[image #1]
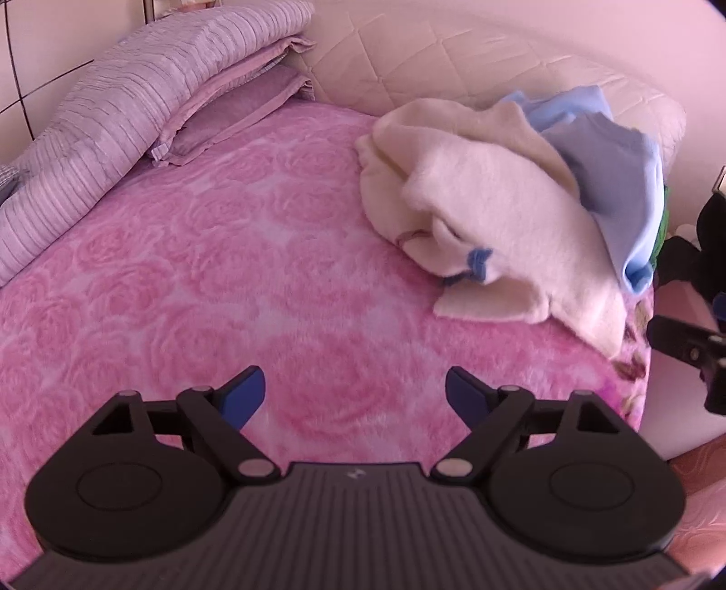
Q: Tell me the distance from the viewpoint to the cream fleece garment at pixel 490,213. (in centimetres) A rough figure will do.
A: 33 centimeters
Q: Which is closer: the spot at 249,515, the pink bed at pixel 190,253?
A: the spot at 249,515
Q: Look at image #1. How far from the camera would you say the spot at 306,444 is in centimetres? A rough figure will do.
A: 26 centimeters
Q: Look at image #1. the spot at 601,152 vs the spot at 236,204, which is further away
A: the spot at 236,204
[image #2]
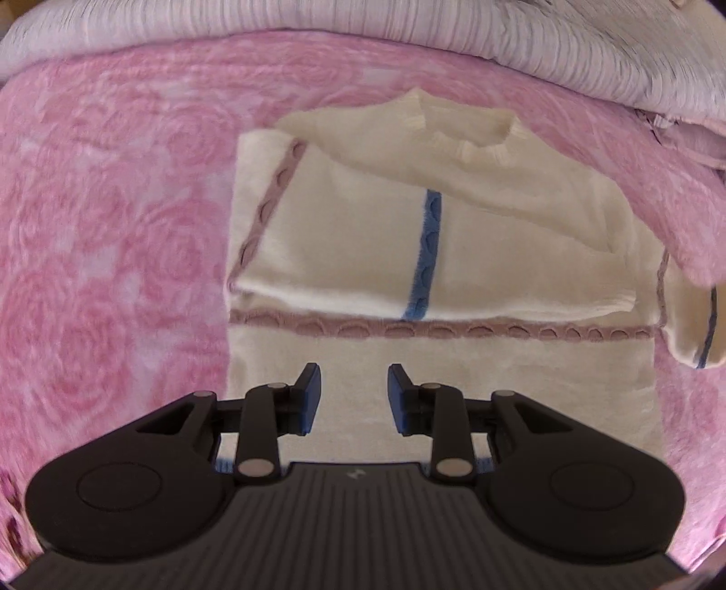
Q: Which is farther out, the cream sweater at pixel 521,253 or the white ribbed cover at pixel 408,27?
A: the white ribbed cover
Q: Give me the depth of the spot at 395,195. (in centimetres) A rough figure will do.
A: 31 centimeters
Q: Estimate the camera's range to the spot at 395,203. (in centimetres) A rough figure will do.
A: 31 centimeters
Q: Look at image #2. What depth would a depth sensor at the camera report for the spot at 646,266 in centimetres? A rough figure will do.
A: 33 centimeters
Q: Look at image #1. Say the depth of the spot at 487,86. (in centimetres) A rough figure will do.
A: 55 centimeters
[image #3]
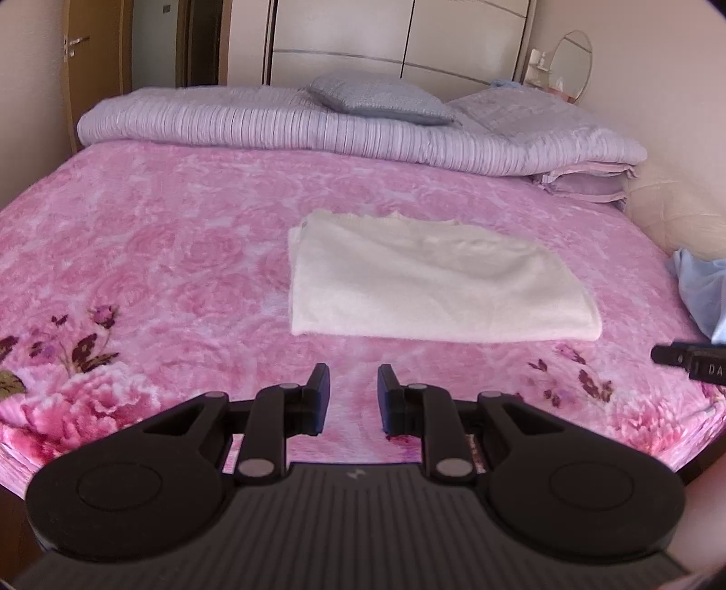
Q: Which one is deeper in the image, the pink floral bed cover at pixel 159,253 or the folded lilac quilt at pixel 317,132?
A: the folded lilac quilt
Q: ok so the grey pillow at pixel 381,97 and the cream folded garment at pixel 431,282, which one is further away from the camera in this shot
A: the grey pillow
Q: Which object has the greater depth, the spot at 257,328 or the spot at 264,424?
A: the spot at 257,328
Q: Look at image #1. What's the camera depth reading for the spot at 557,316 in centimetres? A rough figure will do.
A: 31 centimeters
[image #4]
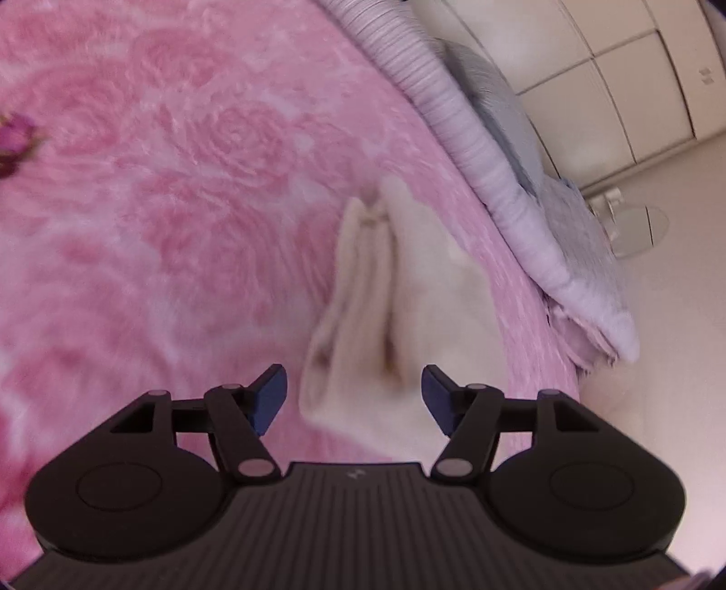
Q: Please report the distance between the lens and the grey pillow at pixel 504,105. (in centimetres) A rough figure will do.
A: 68 centimeters
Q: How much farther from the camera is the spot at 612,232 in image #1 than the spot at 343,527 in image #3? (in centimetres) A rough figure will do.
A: 24 centimeters
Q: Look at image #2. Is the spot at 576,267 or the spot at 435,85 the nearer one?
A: the spot at 576,267
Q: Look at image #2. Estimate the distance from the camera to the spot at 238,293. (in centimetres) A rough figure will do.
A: 25 centimeters
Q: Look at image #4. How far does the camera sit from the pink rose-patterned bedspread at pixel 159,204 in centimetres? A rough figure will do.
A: 18 centimeters
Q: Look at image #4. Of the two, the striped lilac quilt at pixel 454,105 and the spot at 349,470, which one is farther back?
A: the striped lilac quilt at pixel 454,105
